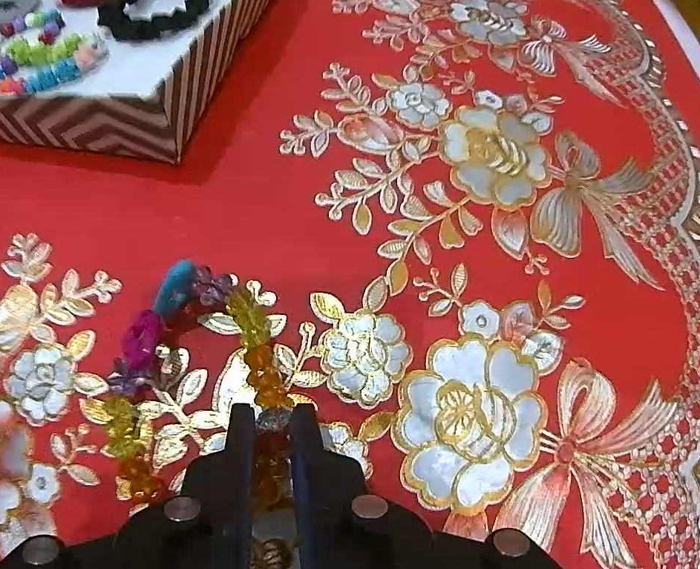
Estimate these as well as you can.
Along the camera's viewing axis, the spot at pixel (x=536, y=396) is 13.8cm out.
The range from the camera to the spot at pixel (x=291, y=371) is 13.6cm.
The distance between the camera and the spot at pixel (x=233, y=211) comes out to 15.8cm.
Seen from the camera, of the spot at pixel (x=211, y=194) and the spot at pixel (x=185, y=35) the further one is the spot at pixel (x=185, y=35).
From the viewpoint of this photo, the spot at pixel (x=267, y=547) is 11.4cm away.
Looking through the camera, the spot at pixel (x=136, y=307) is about 14.0cm away.
